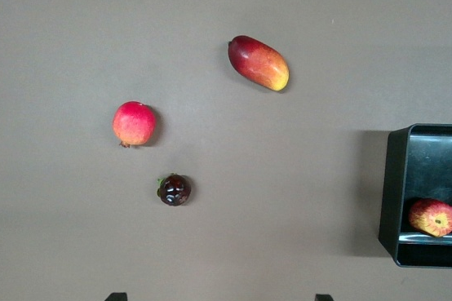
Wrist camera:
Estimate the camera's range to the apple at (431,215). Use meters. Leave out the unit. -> 0.559
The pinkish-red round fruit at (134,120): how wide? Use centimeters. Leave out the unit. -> 7.7
